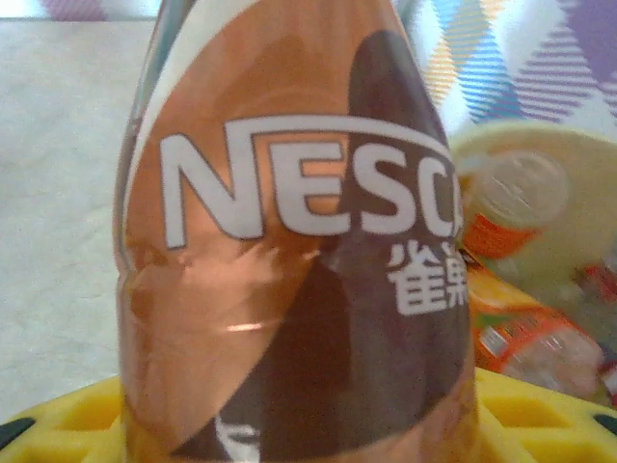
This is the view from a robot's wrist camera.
sensor-to-point at (540, 137) distance = 27 centimetres
the point at (25, 114) camera range = 55 centimetres
the point at (590, 368) depth estimate = 20 centimetres
the point at (548, 236) distance from the point at (552, 336) = 13 centimetres
larger camera distance the point at (499, 302) or the point at (367, 17) = the point at (499, 302)
